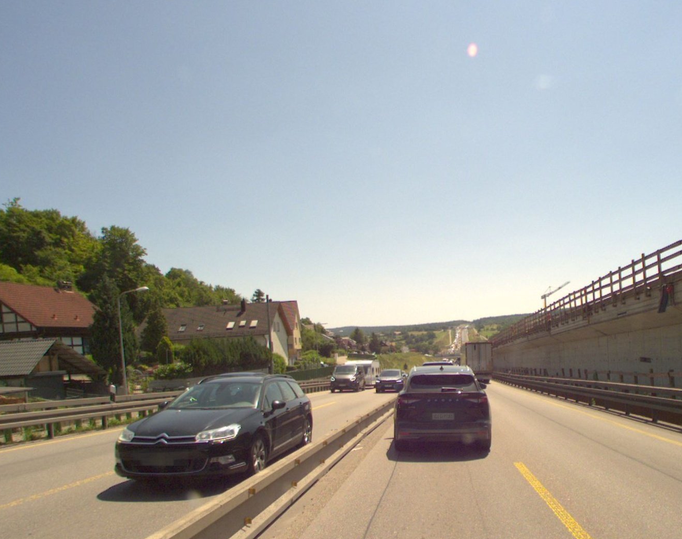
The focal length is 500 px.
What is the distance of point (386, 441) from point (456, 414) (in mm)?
2624

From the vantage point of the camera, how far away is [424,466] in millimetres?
7288

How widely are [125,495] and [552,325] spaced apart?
110 feet

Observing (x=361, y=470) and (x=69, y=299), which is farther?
(x=69, y=299)

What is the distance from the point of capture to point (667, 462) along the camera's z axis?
6651 mm

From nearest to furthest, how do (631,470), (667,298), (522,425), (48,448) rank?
1. (631,470)
2. (48,448)
3. (522,425)
4. (667,298)

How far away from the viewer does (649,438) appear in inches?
359

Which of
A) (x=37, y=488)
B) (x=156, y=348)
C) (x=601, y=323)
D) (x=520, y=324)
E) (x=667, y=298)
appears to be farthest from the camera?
(x=156, y=348)

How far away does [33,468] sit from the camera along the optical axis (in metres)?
8.89

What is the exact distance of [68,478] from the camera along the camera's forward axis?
7.73m

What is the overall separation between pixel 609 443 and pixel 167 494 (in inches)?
308

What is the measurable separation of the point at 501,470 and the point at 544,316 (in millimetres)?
32870

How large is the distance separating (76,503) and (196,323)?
65983 mm

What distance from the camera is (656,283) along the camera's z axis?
18.1 meters

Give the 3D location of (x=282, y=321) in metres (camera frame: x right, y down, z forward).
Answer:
(-7.97, 7.97, 76.34)

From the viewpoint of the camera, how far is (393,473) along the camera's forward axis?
6885 mm

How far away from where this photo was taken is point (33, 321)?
1697 inches

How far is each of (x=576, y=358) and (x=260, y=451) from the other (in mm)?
30680

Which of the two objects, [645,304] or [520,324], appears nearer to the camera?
[645,304]

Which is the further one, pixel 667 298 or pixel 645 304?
pixel 645 304

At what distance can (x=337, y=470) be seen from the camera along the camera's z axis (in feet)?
24.2

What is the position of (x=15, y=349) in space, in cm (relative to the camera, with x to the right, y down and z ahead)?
(-2048, 546, 3583)

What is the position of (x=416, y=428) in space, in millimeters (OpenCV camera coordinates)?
(1310, 2650, 8100)
